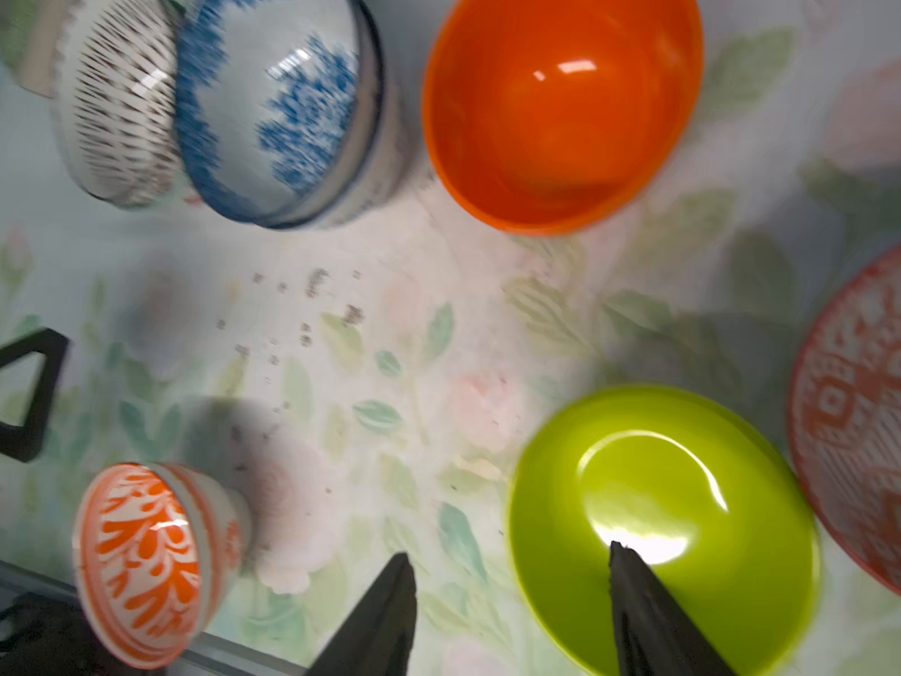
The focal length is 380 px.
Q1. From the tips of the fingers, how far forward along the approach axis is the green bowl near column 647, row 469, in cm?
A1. Approximately 8.3cm.

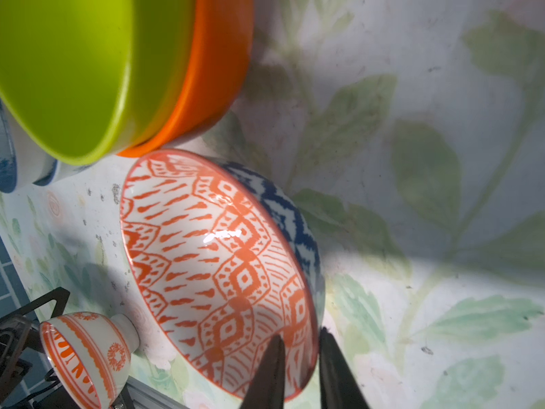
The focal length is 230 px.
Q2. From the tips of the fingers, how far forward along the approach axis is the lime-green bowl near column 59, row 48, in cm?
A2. Approximately 4.7cm.

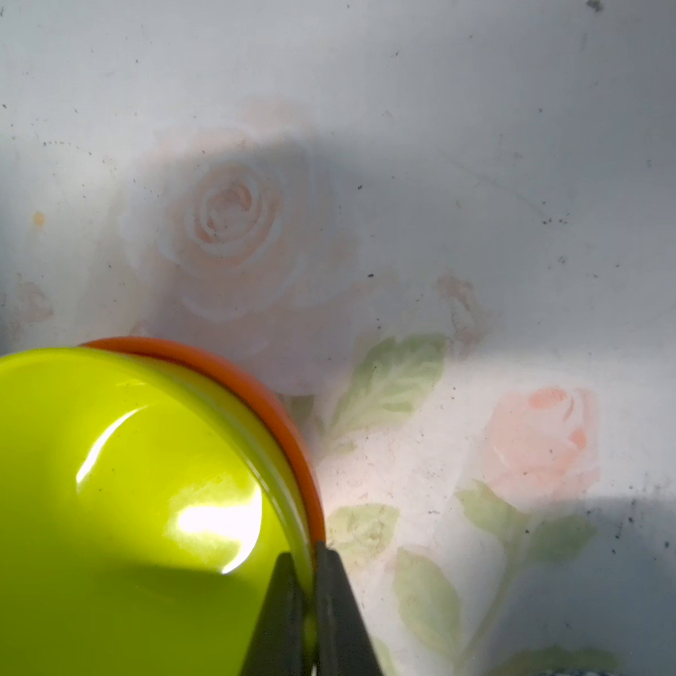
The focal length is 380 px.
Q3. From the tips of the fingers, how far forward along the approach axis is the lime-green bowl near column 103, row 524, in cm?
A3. Approximately 3.1cm.

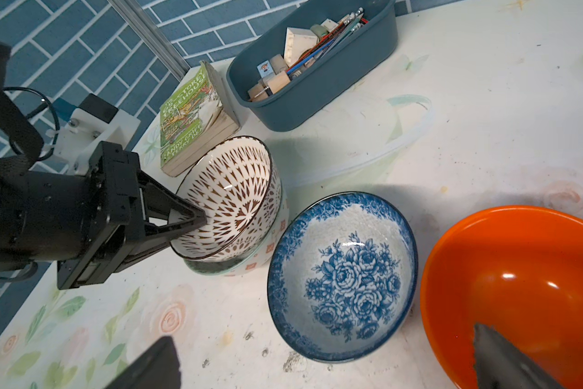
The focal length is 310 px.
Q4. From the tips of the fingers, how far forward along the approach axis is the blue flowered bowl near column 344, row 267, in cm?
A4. Approximately 14.4cm.

